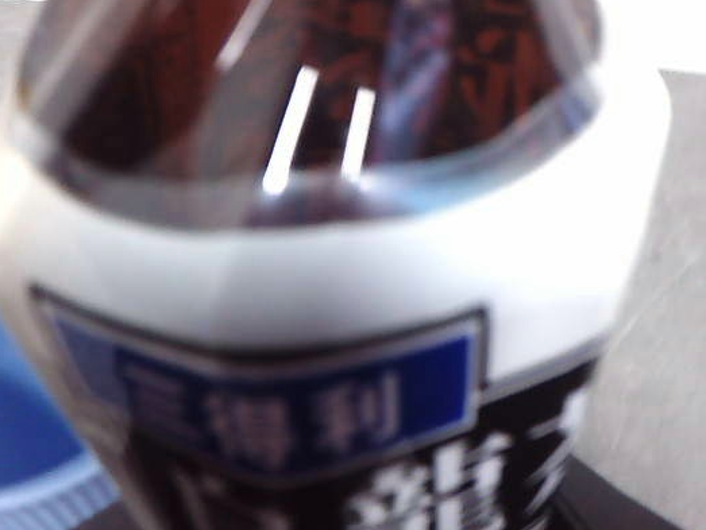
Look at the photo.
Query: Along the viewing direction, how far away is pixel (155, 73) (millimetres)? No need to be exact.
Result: 131 millimetres
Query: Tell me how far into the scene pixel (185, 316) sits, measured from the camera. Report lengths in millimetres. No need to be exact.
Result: 94 millimetres
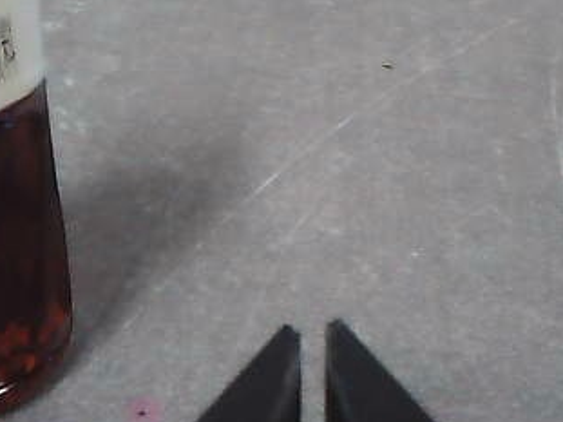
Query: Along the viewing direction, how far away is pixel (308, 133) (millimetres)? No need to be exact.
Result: 382 millimetres
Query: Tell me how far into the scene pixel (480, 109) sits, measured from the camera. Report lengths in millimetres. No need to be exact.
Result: 414 millimetres
